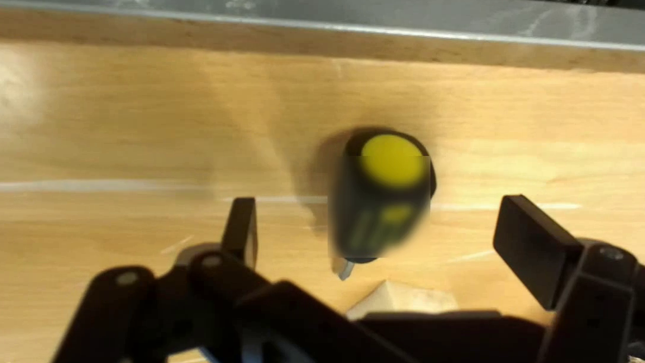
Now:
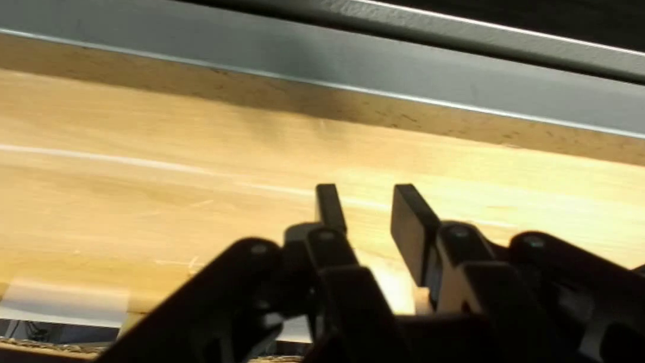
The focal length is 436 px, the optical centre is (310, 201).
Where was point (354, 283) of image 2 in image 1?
on the gripper
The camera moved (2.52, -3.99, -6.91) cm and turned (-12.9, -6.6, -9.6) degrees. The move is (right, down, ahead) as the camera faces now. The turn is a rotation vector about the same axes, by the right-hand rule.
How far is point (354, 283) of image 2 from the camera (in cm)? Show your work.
In image 1: it moves with the camera, so can't triangulate
Depth by eye: about 9.3 cm
